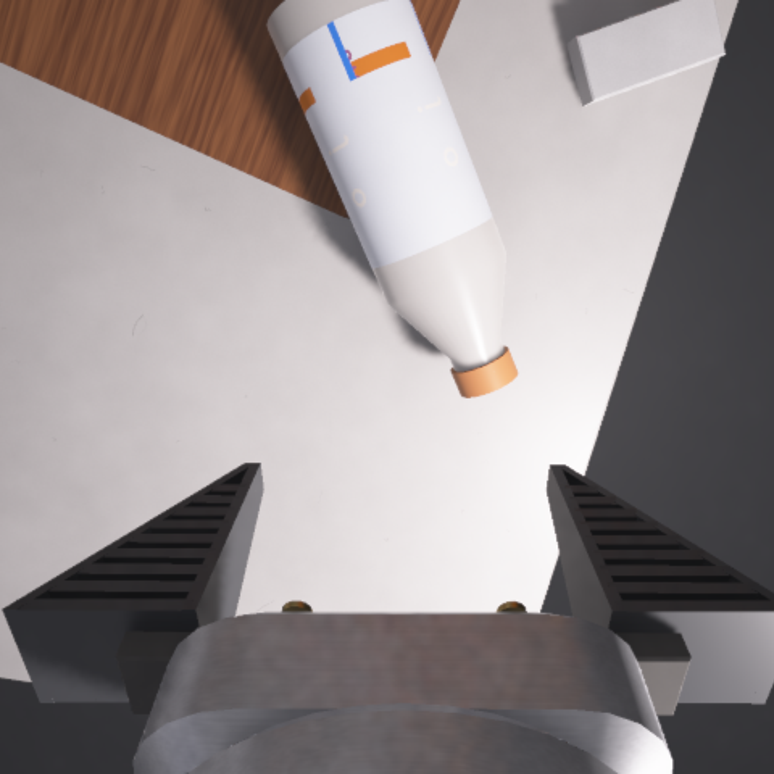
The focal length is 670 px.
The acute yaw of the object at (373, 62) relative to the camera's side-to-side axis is 66°.
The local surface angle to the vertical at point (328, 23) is 76°.
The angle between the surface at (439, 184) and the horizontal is 19°.
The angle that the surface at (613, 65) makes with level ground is 0°.
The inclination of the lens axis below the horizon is 76°.
